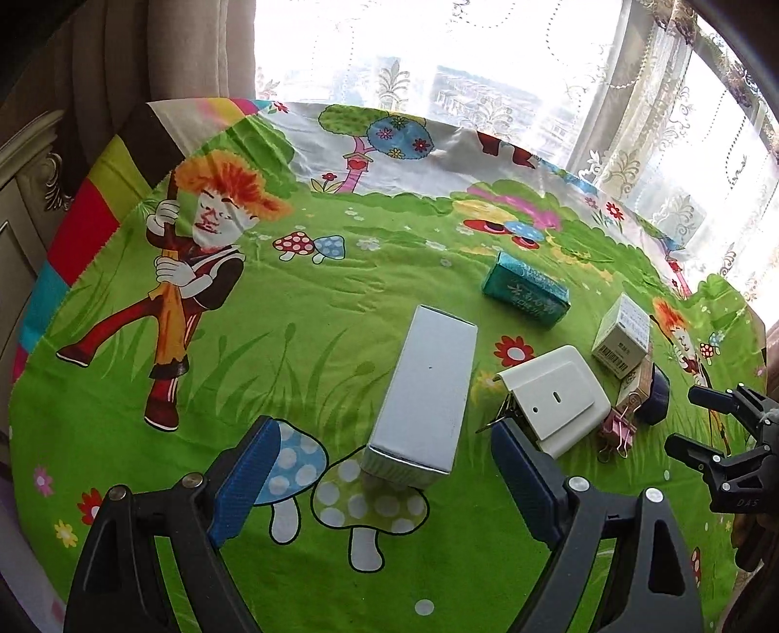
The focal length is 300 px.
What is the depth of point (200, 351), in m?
0.17
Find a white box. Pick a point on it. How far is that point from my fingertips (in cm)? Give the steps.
Where the fingertips would meet: pixel (383, 414), depth ≈ 13.1 cm
White box: pixel (412, 445), depth ≈ 11.5 cm
Ahead = object depth - fingertip depth = 11.5 - 13.1 = -1.6 cm
Right of the fingertips ≈ 1.2 cm
Down from the fingertips ≈ 0.9 cm
Total distance = sqrt(ahead^2 + right^2 + down^2) = sqrt((-1.6)^2 + 1.2^2 + 0.9^2) = 2.2 cm
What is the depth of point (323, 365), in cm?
17.9
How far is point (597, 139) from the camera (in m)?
0.36
